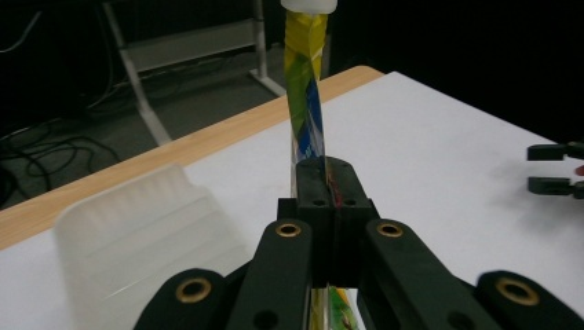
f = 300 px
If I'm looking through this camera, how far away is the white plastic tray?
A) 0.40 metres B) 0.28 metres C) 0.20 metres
B
